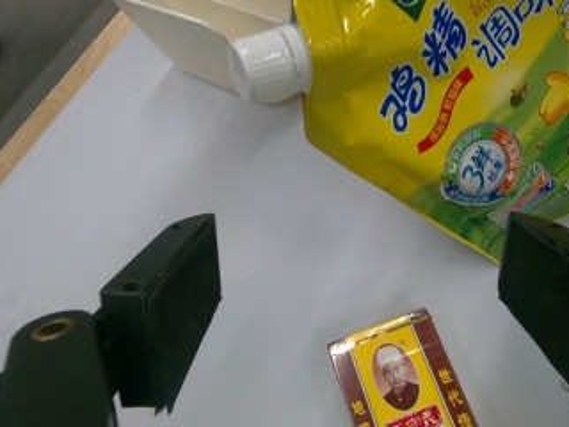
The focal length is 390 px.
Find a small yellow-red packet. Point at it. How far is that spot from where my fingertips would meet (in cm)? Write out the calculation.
Where the fingertips would meet: pixel (354, 235), depth: about 11.2 cm
Small yellow-red packet: pixel (402, 392), depth: about 19.6 cm
Ahead = object depth - fingertip depth = 19.6 - 11.2 = 8.4 cm
Right of the fingertips: about 3.3 cm
Down from the fingertips: about 8.5 cm
Total distance = sqrt(ahead^2 + right^2 + down^2) = sqrt(8.4^2 + 3.3^2 + 8.5^2) = 12.4 cm
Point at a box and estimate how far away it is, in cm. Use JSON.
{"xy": [191, 27], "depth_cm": 24.0}
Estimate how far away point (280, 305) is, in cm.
24.9
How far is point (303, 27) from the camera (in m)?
0.119
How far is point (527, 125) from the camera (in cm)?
17.5
